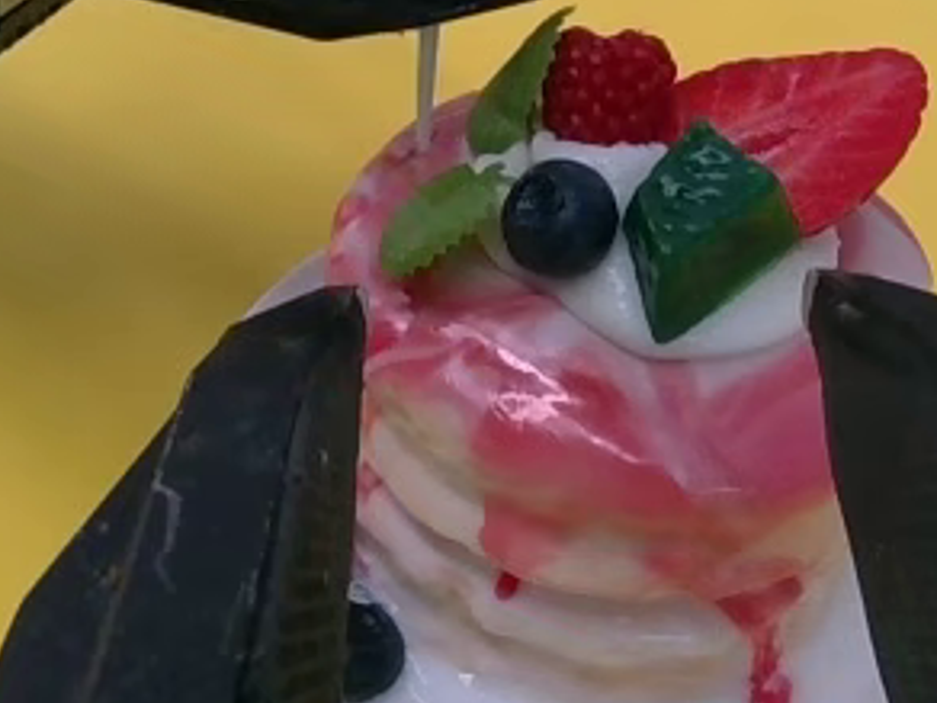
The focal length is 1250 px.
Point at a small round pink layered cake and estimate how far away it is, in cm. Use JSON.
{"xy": [595, 483], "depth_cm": 15.1}
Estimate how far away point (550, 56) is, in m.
0.17
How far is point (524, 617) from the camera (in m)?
0.17
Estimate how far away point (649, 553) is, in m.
0.16
